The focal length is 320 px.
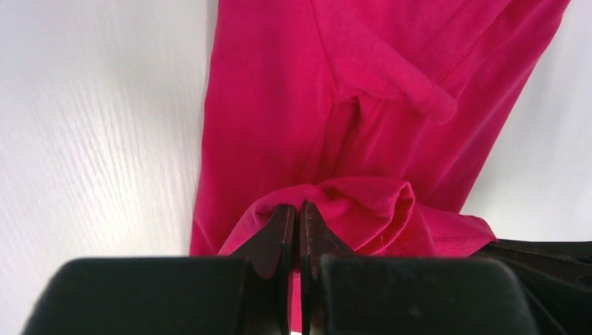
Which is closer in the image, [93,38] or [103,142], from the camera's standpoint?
[93,38]

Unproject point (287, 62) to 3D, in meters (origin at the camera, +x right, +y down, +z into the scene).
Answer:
(-0.005, -0.058, 0.174)

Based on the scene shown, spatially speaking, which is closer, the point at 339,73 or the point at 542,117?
the point at 339,73

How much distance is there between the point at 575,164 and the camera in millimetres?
278

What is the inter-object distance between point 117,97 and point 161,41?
3.9 centimetres

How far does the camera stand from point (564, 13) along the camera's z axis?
214 millimetres

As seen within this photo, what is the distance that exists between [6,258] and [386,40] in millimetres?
265

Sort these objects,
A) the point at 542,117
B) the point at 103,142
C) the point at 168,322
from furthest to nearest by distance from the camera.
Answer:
1. the point at 542,117
2. the point at 103,142
3. the point at 168,322

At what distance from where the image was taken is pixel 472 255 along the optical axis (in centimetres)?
21.4

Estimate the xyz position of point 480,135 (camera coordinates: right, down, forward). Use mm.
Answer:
(138, -24, 232)

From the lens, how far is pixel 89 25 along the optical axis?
15.7 centimetres

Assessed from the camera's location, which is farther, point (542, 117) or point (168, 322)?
point (542, 117)

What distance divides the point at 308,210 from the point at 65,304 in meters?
0.096

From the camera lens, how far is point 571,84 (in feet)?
0.789

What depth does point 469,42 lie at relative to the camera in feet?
0.636

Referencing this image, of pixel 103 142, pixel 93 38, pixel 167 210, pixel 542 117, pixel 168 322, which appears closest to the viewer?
pixel 168 322

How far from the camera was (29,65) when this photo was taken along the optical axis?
15.8 centimetres

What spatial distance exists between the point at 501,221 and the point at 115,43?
328 millimetres

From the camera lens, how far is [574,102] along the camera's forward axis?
0.814 ft

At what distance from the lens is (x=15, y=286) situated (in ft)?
0.666

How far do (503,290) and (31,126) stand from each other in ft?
0.706

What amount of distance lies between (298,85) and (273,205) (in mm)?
71

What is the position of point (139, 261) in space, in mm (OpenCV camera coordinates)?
(-17, 10, 34)
